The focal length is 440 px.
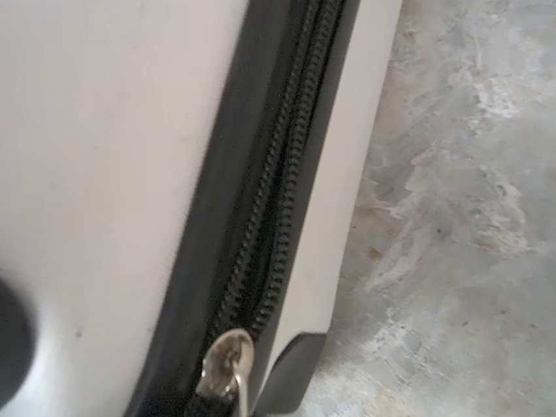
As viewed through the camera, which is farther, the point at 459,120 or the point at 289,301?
the point at 459,120

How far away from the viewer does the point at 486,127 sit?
191mm

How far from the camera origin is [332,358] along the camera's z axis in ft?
0.625

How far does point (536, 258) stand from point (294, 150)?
11.9 centimetres

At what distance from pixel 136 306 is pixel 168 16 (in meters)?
0.047

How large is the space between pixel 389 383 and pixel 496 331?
1.72 inches

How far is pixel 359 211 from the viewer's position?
0.660ft

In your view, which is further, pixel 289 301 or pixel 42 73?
pixel 289 301

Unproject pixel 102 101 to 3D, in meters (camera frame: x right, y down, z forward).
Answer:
(-0.025, -0.014, 0.060)

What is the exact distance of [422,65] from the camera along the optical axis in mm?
208

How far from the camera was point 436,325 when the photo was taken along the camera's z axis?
18.0cm

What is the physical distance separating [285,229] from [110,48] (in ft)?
0.185

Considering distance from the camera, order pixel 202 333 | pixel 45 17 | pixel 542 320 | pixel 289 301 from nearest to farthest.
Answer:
pixel 45 17, pixel 202 333, pixel 289 301, pixel 542 320

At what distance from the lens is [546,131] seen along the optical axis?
183 millimetres

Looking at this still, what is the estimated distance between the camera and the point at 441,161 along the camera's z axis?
0.195m

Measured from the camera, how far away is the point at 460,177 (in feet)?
0.623

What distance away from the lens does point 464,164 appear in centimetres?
19.1

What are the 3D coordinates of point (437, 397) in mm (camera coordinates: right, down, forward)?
(58, 66, 174)

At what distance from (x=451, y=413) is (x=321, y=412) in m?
0.049

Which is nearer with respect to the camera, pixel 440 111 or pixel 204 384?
pixel 204 384

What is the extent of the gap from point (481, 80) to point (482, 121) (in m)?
0.018

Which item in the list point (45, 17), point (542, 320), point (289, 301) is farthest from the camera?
point (542, 320)

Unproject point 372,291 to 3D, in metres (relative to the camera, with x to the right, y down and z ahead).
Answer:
(0.038, 0.033, 0.192)
